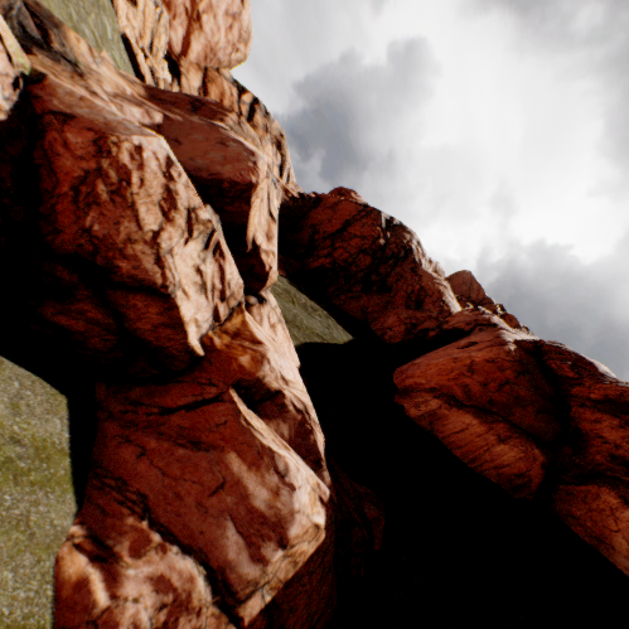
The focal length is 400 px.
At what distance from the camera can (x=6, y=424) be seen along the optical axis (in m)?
7.36

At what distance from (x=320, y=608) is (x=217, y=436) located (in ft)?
15.5

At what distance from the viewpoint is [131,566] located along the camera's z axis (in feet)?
22.2

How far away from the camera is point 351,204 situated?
1562 inches

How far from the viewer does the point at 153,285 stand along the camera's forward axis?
9.61 meters

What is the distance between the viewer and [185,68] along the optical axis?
51.7 m

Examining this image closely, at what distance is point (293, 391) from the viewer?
1205cm

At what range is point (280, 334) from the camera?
16776mm

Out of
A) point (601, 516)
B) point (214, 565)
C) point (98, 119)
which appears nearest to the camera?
point (214, 565)

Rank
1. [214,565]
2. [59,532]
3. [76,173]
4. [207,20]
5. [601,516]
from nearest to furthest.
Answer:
1. [59,532]
2. [214,565]
3. [76,173]
4. [601,516]
5. [207,20]

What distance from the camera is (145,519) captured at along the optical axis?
7.53 metres

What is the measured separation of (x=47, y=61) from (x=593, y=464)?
24.0 m

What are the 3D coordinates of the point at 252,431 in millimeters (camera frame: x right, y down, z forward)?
(-1492, 2933, 9826)

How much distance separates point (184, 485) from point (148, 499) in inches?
28.8

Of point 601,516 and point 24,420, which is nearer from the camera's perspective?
point 24,420

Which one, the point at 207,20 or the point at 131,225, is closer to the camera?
the point at 131,225

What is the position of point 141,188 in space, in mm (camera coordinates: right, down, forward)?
(-3843, -2768, 9632)

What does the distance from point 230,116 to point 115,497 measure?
14.5 m

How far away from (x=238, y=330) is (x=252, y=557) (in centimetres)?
635

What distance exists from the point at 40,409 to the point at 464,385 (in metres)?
17.0

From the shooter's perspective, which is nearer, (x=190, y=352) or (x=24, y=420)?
(x=24, y=420)

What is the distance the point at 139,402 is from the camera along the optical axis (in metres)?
9.66

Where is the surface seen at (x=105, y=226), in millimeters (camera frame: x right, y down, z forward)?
(-4418, -1815, 9097)
